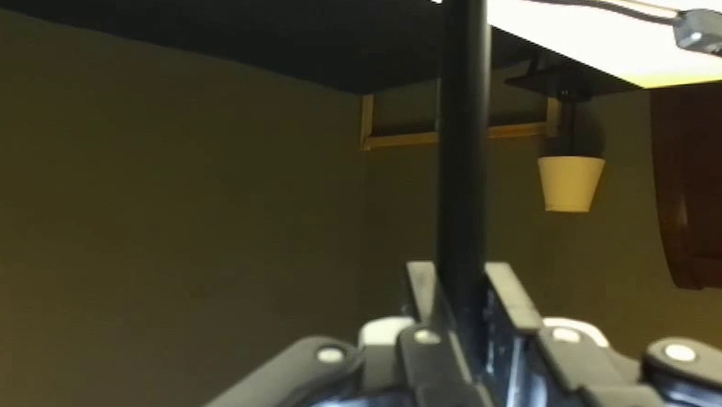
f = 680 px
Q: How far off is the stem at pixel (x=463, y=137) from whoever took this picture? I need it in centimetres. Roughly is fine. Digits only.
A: 16
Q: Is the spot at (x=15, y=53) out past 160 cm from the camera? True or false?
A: True.
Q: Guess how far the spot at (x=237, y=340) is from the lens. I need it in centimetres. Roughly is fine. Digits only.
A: 290
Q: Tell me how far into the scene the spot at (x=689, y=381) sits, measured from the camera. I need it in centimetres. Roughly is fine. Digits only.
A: 12
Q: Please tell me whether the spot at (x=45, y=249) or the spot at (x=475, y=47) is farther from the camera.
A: spot at (x=45, y=249)
